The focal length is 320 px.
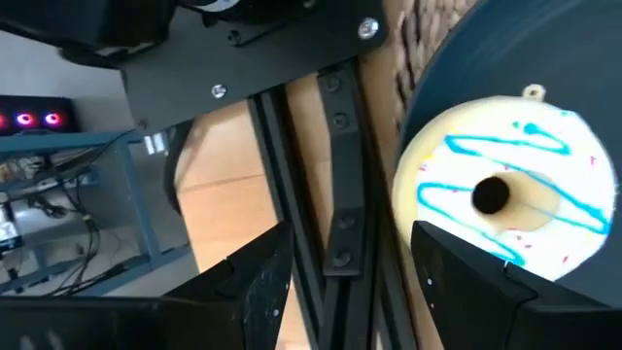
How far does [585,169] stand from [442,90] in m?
0.07

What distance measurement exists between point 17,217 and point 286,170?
8.502 ft

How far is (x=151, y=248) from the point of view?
55.66 inches

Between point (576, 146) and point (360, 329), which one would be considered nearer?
point (576, 146)

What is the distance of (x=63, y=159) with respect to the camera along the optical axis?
1623mm

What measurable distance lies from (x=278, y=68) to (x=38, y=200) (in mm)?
2250

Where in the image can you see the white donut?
(505,195)

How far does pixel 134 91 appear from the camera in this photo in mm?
261

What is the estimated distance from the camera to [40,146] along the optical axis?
3.640ft

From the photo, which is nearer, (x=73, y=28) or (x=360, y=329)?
(x=73, y=28)

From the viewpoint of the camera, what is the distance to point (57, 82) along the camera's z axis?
1943 millimetres

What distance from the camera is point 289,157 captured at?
0.22 meters

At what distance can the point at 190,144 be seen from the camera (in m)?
0.28

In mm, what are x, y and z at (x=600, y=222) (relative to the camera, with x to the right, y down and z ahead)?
(111, 17, 121)

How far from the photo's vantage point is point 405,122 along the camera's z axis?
0.518 ft

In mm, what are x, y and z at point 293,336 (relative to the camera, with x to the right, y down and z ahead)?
(-17, 130, 258)

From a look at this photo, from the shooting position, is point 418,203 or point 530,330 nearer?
point 530,330

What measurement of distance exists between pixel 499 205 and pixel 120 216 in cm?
166.8
